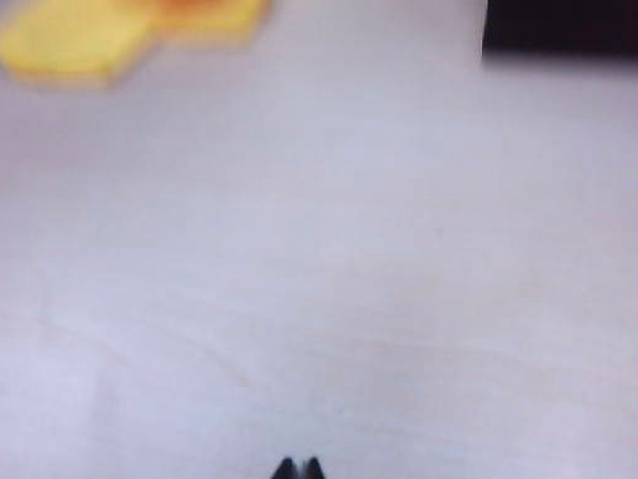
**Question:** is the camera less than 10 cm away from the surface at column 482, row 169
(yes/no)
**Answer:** No.

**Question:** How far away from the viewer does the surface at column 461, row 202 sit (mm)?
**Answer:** 247 mm.

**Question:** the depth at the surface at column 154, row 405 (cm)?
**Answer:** 19.7 cm.

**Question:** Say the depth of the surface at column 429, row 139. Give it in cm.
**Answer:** 28.2 cm.

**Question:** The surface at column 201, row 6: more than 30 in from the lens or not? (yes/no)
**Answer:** No.

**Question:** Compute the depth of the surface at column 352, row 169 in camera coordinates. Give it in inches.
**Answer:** 10.8 in.

